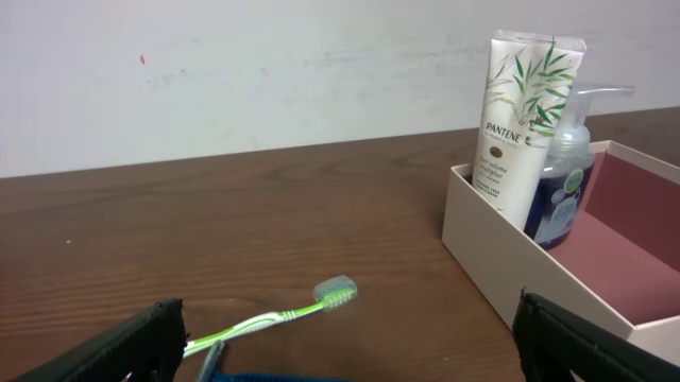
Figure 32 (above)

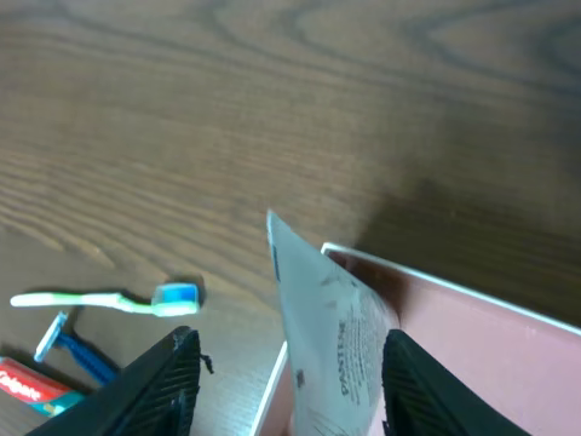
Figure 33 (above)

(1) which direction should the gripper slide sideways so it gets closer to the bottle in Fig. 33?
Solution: Left.
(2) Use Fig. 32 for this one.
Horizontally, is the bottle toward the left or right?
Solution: Right.
